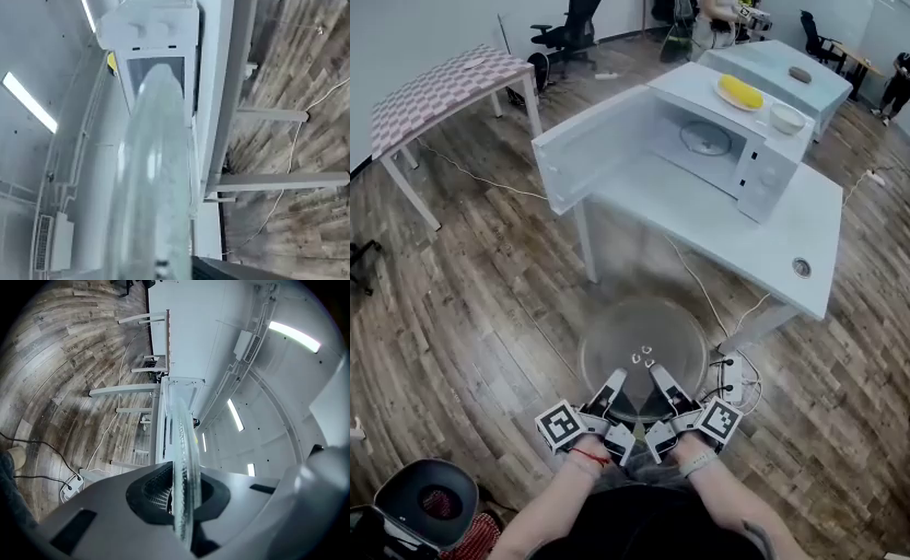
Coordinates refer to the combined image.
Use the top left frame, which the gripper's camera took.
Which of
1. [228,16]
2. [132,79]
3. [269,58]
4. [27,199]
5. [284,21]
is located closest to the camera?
[228,16]

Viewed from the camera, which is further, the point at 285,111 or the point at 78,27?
the point at 78,27

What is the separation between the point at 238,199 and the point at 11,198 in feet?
11.418

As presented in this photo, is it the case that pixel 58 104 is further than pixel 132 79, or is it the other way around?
pixel 58 104

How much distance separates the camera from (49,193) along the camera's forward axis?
2.908m

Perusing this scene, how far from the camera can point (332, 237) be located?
696mm

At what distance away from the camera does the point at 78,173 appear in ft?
11.165

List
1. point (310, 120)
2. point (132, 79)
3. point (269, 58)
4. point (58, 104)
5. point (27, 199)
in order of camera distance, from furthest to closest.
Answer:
point (58, 104) → point (27, 199) → point (269, 58) → point (310, 120) → point (132, 79)

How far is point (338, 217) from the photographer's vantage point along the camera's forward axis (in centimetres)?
68.6

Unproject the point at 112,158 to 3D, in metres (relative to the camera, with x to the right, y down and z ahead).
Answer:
(-1.366, 0.387, 3.869)

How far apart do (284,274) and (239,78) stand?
1.504m

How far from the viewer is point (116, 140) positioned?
4.082 meters

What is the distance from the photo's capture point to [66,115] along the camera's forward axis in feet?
12.527

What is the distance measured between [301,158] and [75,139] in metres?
3.962

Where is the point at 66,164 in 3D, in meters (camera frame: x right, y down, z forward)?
(-2.211, 0.447, 3.383)

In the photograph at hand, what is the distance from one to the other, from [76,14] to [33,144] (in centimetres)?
388.2

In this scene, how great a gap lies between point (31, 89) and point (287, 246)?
4.671m

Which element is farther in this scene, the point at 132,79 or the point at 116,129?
the point at 116,129

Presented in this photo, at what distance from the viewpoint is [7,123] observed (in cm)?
256.0

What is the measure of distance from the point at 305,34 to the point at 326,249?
128.7 cm

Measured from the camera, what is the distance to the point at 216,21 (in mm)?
315

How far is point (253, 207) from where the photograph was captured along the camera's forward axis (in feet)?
5.968

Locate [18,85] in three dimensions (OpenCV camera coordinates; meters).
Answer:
(-2.062, -0.814, 2.003)
